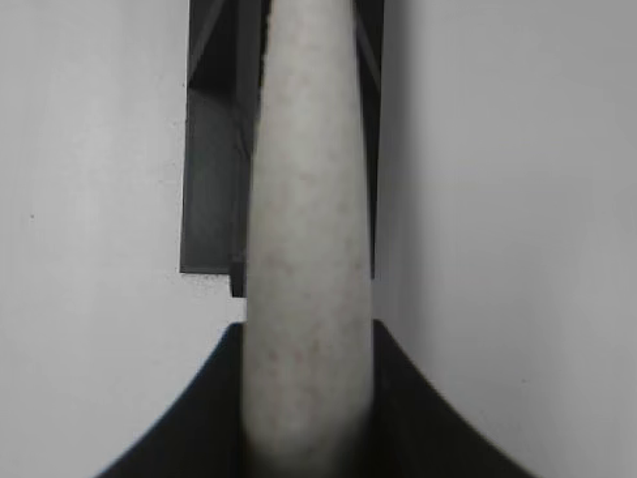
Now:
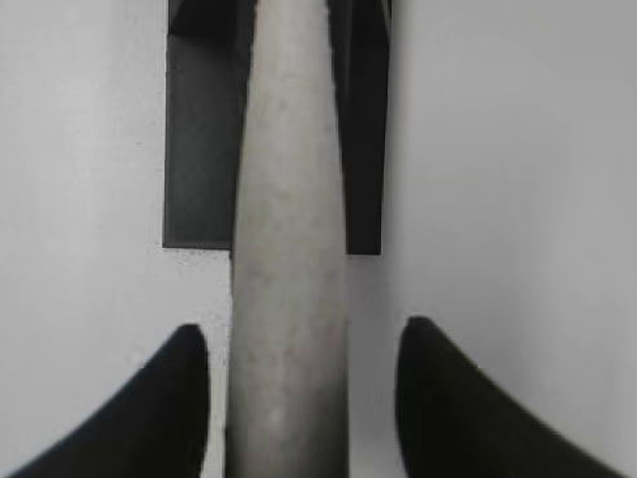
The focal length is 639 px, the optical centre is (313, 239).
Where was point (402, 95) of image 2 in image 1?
[392, 138]
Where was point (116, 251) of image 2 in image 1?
[139, 276]
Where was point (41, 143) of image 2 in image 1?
[76, 181]
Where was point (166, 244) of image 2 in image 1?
[183, 270]
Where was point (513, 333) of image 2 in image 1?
[499, 353]
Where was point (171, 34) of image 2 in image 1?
[190, 88]
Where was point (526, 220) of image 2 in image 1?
[507, 248]
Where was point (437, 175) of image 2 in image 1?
[425, 208]
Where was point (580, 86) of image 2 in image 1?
[552, 129]
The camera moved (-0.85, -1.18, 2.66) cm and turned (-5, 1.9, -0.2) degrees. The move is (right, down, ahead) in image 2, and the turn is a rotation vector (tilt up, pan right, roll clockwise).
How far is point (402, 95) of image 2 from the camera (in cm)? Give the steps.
Match in image 1: (392, 138)
Lens distortion: small
With the camera's turn undone = (392, 138) rotated by (5, -1.9, 0.2) degrees = (372, 81)
Shift in x = 372 - 402 = -30 px
Pixels from centre = 372 - 313 = 59 px
Depth = (focal length × move right - pixels from centre × move ahead) / shift = (639 × (-0.85) - 59 × 2.66) / (-30) = (-543.15 - 156.94) / (-30) = -700.09 / (-30) = 23.3 cm
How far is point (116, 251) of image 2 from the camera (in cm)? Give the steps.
Match in image 1: (139, 276)
Lens distortion: small
With the camera's turn undone = (139, 276) rotated by (5, -1.9, 0.2) degrees = (116, 220)
Shift in y = 220 - 251 = -31 px
Pixels from centre = 220 - 239 = -19 px
Depth = (focal length × move down - pixels from centre × move ahead) / shift = (639 × (-1.18) - (-19) × 2.66) / (-31) = (-754.02 - (-50.54)) / (-31) = -703.48 / (-31) = 22.7 cm
